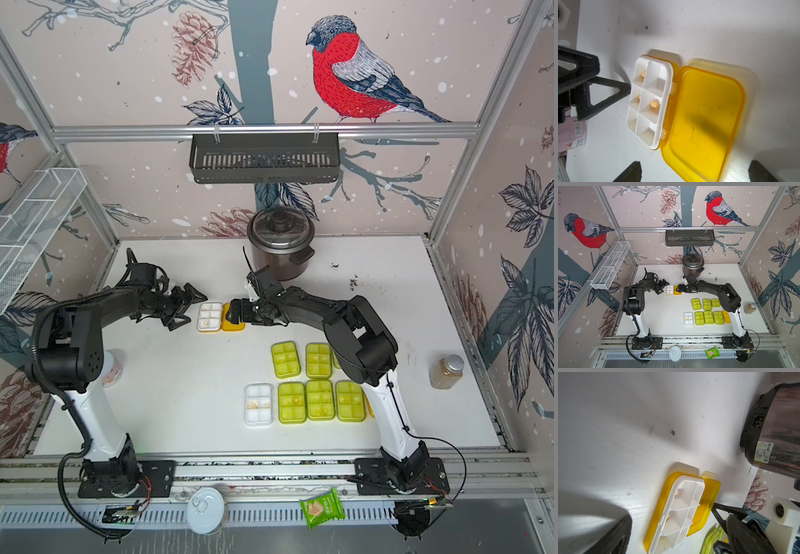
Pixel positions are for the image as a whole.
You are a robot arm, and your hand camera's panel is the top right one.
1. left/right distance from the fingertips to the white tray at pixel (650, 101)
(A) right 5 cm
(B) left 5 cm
B
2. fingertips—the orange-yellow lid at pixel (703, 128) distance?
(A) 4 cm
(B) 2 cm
A
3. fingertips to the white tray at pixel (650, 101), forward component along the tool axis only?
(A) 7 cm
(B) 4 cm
A
